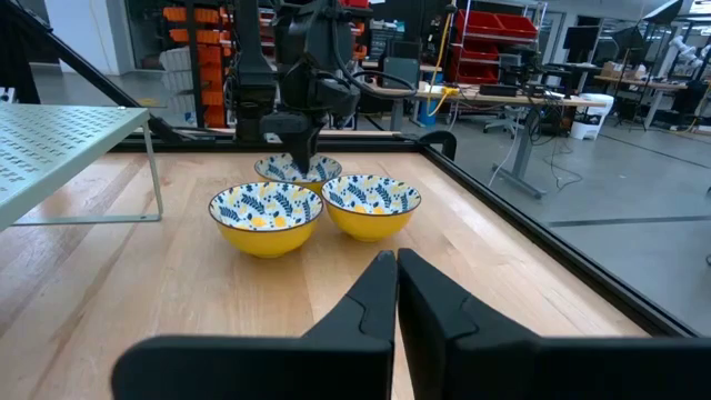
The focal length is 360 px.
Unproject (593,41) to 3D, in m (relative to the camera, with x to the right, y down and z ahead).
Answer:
(2.714, -1.843, 4.101)

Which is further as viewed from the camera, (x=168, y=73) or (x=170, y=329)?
(x=168, y=73)

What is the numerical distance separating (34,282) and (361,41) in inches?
97.67

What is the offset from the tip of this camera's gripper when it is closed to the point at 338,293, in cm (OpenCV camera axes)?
(-3.0, 7.2, 24.3)

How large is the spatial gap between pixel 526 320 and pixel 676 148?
6111 mm

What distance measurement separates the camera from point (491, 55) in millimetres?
4285

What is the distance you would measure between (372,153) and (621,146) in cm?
515.6

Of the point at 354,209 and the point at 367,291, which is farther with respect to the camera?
the point at 354,209

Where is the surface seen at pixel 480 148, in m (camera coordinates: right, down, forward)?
(1.391, -0.607, 4.083)

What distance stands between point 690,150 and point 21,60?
6494 mm

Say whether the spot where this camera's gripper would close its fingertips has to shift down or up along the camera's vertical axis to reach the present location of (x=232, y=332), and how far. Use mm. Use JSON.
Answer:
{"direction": "down", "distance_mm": 91}

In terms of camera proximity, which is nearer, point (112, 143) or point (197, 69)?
point (112, 143)

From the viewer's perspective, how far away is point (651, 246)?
7.592ft

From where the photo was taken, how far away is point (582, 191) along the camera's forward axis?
10.130ft

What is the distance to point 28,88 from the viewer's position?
2.033 ft

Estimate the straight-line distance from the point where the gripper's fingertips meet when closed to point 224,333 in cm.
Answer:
24.1

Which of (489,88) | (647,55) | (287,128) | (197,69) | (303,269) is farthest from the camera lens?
(647,55)

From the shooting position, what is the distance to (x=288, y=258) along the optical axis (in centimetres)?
40.0

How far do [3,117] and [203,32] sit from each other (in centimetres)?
239.9

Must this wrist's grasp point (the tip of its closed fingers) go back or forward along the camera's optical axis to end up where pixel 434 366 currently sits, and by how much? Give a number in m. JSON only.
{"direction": "back", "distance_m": 0.042}

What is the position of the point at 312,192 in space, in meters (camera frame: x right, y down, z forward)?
(-0.055, -0.011, 0.435)

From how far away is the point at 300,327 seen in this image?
1.012 ft

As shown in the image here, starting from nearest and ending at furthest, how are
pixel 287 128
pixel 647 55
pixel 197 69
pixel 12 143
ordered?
pixel 12 143, pixel 287 128, pixel 197 69, pixel 647 55

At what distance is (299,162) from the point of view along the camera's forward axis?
54.0 cm

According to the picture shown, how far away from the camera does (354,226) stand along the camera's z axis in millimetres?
407

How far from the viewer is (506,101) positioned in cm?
267.2

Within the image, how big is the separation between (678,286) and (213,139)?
2.438m
